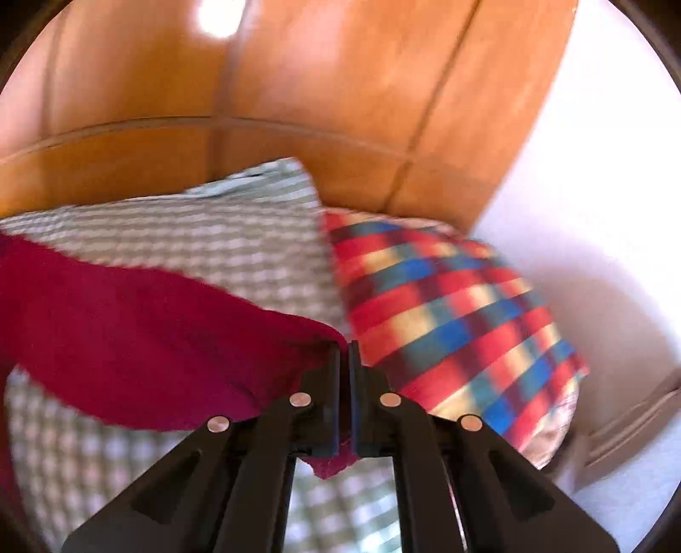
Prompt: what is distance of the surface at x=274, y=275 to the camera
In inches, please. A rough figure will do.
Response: Approx. 14 in.

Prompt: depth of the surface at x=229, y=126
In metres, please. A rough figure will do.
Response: Approx. 0.40 m.

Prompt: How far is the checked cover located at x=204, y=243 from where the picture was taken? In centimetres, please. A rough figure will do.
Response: Approx. 35 cm.

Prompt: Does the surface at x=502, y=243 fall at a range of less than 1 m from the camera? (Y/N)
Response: Y.

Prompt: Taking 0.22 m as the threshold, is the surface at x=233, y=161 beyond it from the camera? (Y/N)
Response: Y.

